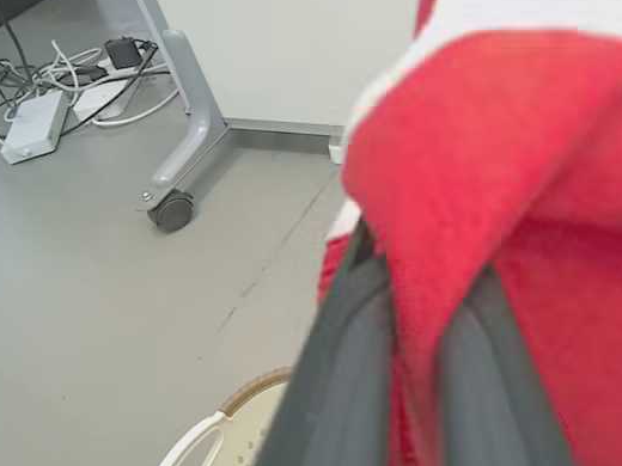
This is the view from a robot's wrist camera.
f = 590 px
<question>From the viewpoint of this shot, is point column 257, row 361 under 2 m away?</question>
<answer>Yes</answer>
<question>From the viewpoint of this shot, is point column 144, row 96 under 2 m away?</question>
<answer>Yes</answer>
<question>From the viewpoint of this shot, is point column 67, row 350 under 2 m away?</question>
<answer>Yes</answer>
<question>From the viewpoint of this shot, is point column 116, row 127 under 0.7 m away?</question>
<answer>No</answer>
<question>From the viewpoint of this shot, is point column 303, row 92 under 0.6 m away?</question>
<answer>No</answer>
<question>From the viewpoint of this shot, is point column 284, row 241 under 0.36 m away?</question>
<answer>No</answer>
